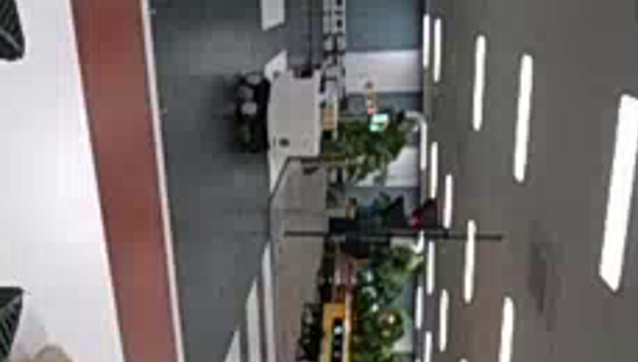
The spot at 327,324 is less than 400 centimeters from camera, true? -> no
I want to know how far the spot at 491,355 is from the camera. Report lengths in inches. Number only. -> 298.4
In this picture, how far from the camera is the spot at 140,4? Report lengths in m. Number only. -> 2.802
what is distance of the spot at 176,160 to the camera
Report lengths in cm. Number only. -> 338.9
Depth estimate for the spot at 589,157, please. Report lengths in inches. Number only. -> 183.6
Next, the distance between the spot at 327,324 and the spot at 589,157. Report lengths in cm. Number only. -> 524.9
